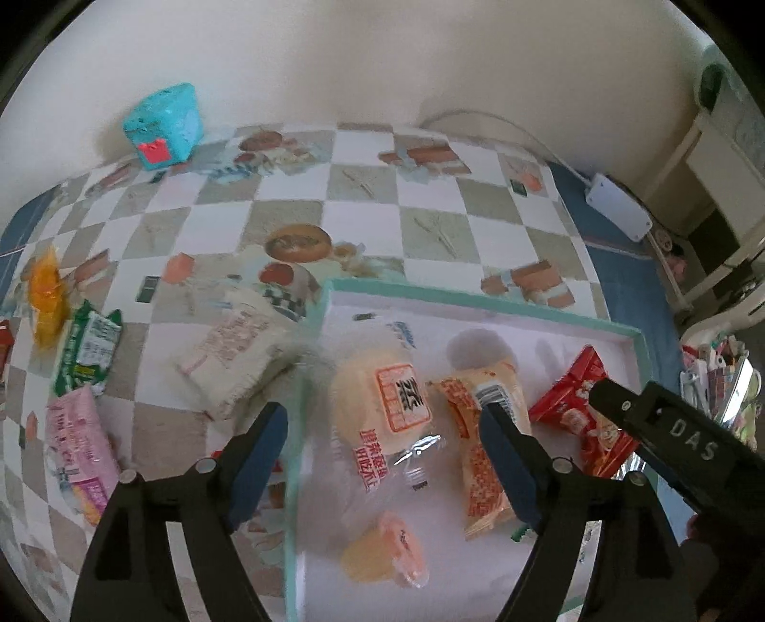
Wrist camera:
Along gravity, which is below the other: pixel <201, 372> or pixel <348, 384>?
pixel <201, 372>

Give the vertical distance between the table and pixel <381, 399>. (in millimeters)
50 mm

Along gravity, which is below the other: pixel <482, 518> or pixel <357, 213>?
pixel <357, 213>

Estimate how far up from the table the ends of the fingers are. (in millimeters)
48 mm

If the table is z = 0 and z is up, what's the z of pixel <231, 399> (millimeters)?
18 mm

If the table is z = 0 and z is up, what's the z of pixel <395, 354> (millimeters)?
46 mm

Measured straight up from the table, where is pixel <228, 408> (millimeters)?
18 mm

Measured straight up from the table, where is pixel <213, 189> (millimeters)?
0 mm

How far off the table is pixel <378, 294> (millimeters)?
19 mm

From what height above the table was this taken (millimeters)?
180 mm

